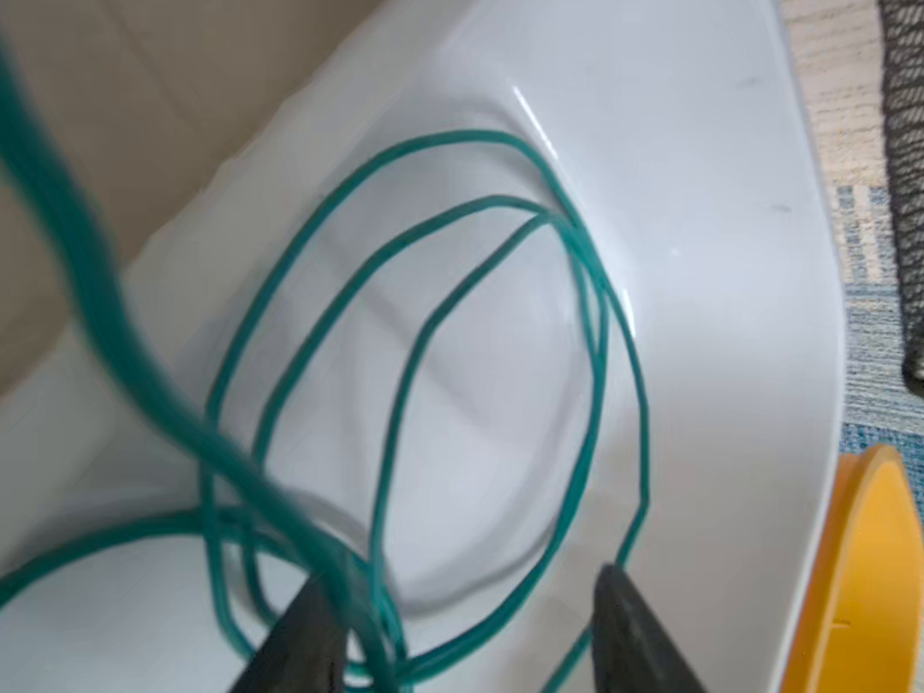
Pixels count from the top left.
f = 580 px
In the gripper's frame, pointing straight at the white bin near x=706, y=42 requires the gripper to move up.
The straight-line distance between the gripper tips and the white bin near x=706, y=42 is 4.3 inches.
